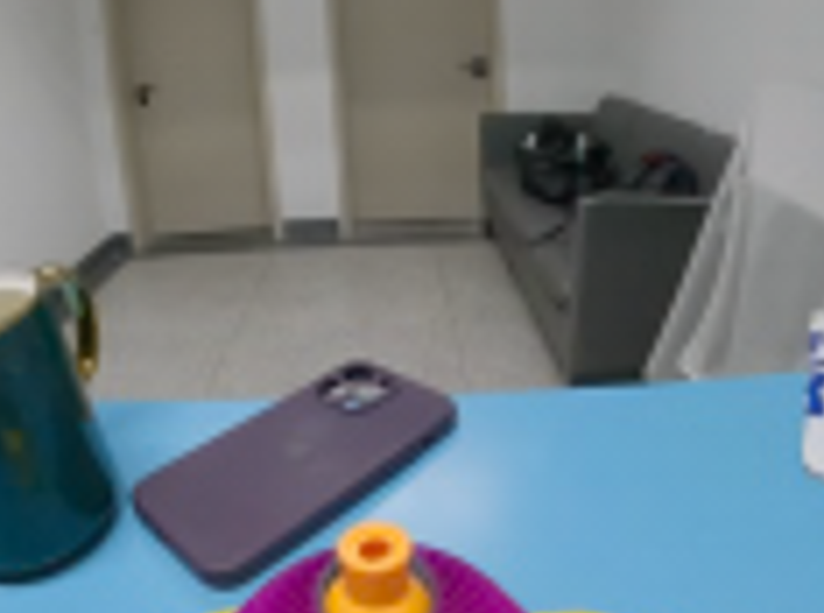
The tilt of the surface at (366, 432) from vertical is 89 degrees.
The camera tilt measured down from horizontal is 25 degrees.
